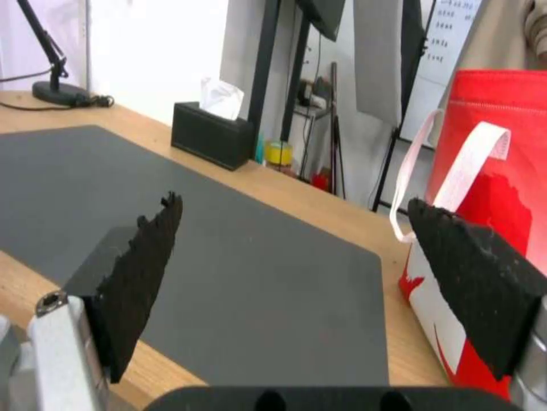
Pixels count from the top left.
please estimate depth for the point at column 323, row 250
[A] 54.2 cm
[B] 104.2 cm
A

Pick the nearer of the point at column 159, row 238 and the point at column 247, row 365.
[A] the point at column 247, row 365
[B] the point at column 159, row 238
B

does the point at column 356, row 78 sit closer to the lens than the point at column 460, row 93 does
[A] No
[B] Yes
A

